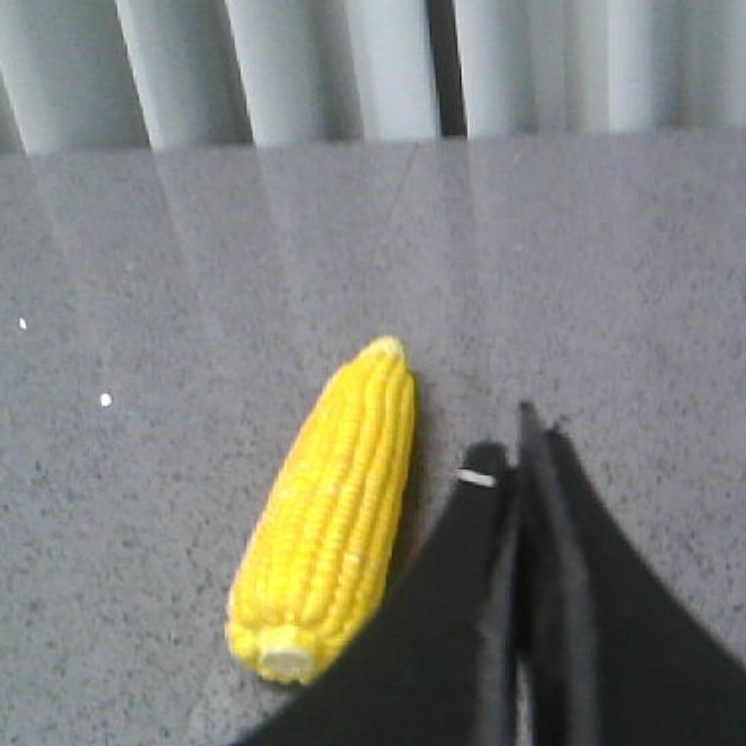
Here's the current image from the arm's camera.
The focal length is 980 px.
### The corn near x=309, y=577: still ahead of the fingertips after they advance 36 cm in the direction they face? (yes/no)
no

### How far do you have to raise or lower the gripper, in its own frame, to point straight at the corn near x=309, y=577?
down: 14.7 cm

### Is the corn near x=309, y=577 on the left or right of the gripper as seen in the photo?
left

